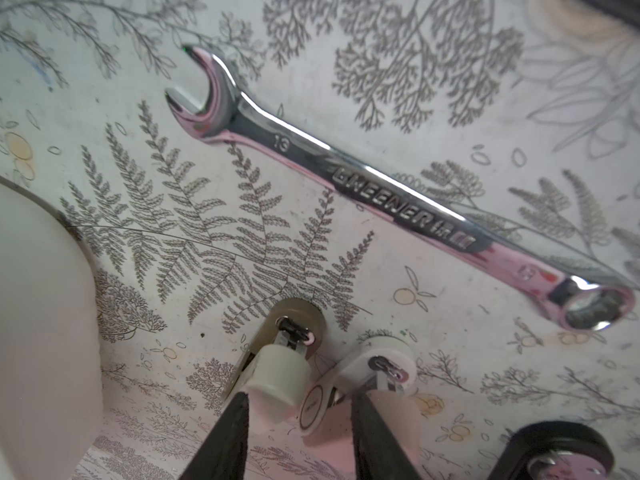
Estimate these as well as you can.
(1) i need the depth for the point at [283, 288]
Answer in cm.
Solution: 12.3 centimeters
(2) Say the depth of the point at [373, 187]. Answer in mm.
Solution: 94 millimeters
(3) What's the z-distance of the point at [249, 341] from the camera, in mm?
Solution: 142 millimeters
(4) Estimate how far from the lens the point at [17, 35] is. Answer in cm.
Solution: 9.3 centimeters
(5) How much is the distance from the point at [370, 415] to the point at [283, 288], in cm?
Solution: 6.2 centimeters
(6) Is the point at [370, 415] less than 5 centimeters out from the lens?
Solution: Nope
